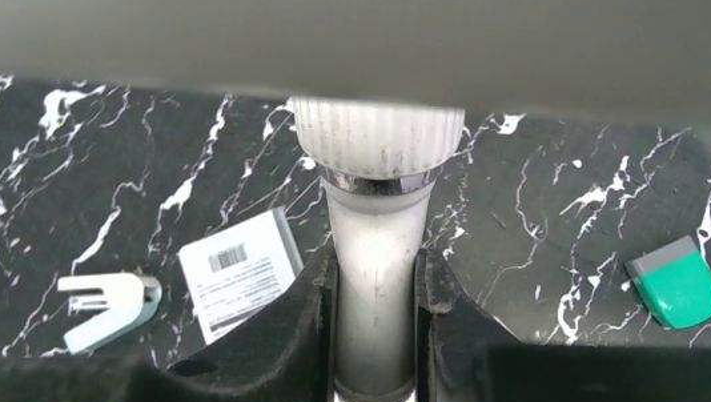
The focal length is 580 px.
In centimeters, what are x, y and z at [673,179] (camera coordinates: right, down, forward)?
(22.2, -1.5, 38.2)

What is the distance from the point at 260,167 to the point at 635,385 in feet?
1.342

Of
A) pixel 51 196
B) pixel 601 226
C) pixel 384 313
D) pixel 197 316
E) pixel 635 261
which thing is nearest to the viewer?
pixel 384 313

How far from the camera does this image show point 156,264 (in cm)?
42.8

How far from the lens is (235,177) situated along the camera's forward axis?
0.432m

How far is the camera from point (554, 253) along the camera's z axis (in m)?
0.386

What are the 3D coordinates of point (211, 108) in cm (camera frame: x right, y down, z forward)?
(-10.8, -7.0, 44.5)

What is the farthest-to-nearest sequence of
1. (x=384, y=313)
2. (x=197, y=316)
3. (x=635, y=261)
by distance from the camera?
(x=197, y=316)
(x=635, y=261)
(x=384, y=313)

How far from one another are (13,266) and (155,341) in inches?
4.85

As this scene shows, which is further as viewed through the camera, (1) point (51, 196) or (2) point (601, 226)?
(1) point (51, 196)

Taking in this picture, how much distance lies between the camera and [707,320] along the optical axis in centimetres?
36.2

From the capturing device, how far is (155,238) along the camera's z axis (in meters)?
0.432

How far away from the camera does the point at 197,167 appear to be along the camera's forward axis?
0.437 m

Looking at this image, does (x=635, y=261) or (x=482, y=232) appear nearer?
(x=635, y=261)

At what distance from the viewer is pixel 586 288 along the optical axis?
37.8 centimetres

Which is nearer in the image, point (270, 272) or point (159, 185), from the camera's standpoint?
point (270, 272)

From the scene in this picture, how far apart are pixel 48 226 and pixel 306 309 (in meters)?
0.407

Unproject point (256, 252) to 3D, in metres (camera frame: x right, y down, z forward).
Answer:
(-0.069, 0.036, 0.414)

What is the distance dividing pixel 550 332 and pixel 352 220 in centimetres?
30.2

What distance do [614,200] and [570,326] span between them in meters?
0.093

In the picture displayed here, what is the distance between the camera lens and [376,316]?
12.5 cm

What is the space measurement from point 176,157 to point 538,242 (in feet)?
0.887

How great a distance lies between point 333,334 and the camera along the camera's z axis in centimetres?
12.8
